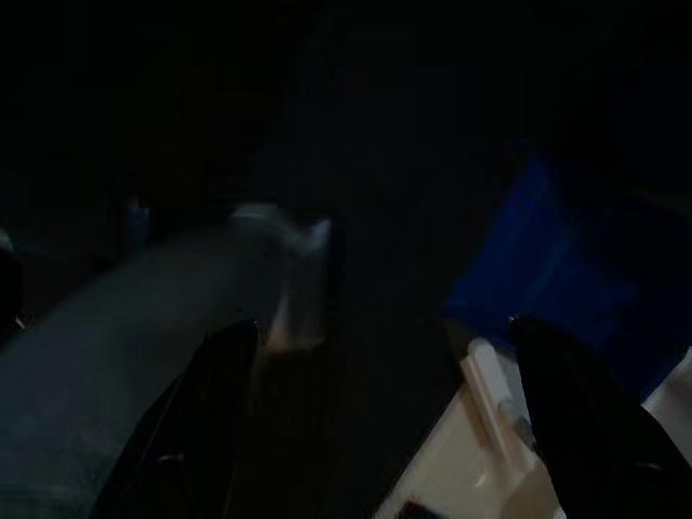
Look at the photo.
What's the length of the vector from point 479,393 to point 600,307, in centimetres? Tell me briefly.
Point 479,393 and point 600,307 sit about 20.9 centimetres from each other.
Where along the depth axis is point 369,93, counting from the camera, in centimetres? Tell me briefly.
The range from the camera to point 369,93 is 56.4 centimetres.
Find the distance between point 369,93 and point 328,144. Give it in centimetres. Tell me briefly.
Measured in 3D, the distance from point 369,93 to point 328,144 is 8.4 centimetres.
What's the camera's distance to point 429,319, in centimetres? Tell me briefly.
From the viewpoint of this photo, point 429,319 is 63.8 centimetres away.
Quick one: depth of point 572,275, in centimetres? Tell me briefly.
In this image, the depth of point 572,275 is roughly 60.9 centimetres.
